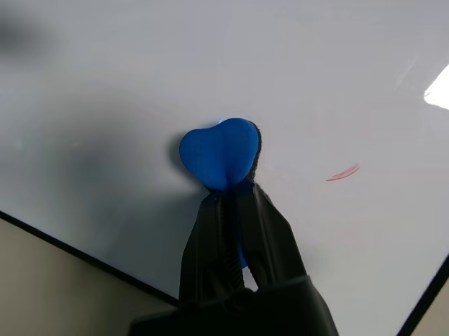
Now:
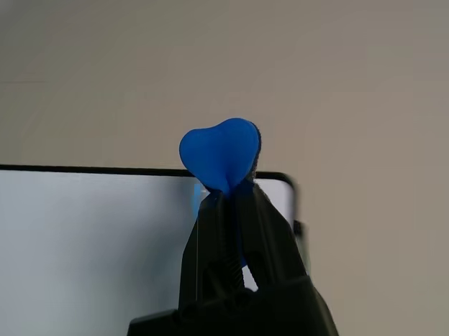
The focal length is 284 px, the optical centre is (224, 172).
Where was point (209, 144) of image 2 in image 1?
moved
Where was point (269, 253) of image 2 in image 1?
on the gripper
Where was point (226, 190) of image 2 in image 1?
moved
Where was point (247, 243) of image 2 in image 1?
on the gripper
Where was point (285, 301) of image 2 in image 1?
on the gripper
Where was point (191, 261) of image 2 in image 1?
on the gripper
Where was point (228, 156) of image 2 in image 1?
moved
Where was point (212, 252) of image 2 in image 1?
on the gripper
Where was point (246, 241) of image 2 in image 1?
on the gripper
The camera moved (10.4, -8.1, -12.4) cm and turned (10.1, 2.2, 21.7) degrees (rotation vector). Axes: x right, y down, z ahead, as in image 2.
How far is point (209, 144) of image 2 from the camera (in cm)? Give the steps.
Same point in image 1: it moved, so can't triangulate
Depth by eye: about 13.2 cm
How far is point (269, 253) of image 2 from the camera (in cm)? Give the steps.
Same point in image 1: it moves with the camera, so can't triangulate
Depth by eye: about 8.3 cm
